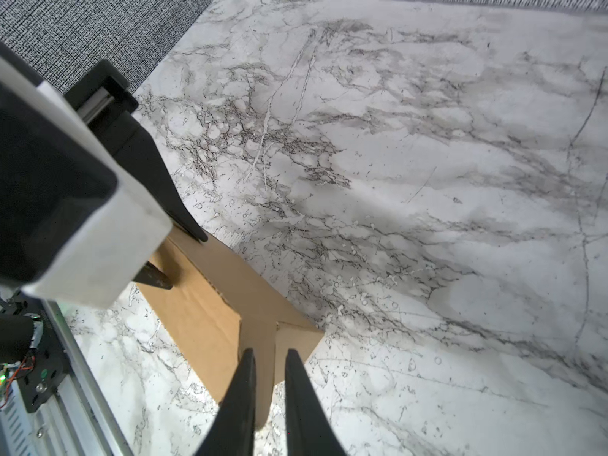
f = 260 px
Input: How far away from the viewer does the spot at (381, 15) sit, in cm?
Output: 43.0 centimeters
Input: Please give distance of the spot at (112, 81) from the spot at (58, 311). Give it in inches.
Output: 17.2 inches
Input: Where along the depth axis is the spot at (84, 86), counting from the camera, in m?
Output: 0.098 meters
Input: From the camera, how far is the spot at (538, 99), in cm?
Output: 32.2 centimeters
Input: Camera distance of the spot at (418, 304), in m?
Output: 0.273 meters
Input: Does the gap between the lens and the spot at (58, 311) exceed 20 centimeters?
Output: yes
